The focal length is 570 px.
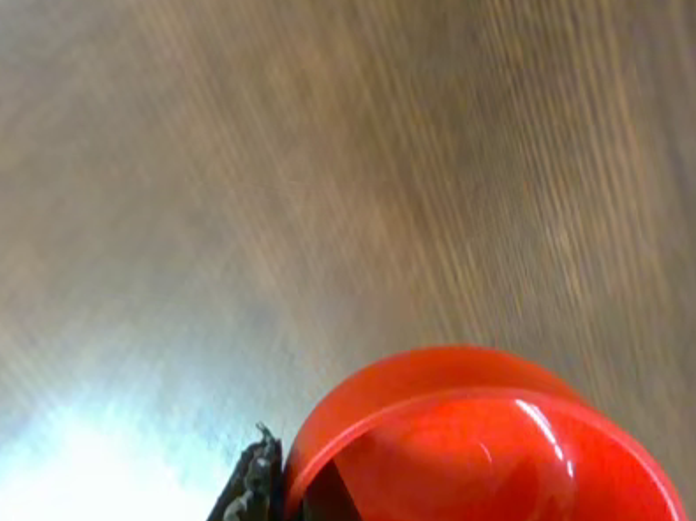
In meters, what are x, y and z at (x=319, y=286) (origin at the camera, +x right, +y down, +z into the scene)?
(-0.008, 0.007, 0.145)

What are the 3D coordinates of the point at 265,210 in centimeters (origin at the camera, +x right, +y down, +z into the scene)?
(-2.0, -1.2, 13.7)

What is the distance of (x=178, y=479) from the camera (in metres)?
0.161

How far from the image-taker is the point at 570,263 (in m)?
0.153

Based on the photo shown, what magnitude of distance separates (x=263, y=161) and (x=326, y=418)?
6.8 centimetres

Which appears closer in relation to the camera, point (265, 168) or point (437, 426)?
point (437, 426)

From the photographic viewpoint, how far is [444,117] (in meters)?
0.135

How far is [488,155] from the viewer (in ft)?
0.458

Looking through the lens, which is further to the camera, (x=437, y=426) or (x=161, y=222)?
(x=161, y=222)

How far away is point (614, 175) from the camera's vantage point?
5.76 inches

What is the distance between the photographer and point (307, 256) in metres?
0.142

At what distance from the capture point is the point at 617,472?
0.322ft

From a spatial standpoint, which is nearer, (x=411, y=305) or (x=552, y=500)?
(x=552, y=500)

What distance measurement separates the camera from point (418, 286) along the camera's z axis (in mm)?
149

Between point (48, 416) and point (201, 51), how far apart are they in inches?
4.10

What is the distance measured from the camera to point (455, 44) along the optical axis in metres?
0.130

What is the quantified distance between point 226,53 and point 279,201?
3.5 centimetres

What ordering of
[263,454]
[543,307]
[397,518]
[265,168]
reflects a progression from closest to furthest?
[263,454], [397,518], [265,168], [543,307]

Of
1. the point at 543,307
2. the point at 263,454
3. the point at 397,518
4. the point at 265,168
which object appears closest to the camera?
the point at 263,454

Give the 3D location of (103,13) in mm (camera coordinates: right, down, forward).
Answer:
(-52, -52, 117)

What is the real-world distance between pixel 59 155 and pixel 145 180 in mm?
20

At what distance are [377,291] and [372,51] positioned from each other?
5.8 cm

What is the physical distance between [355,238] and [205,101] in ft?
0.157
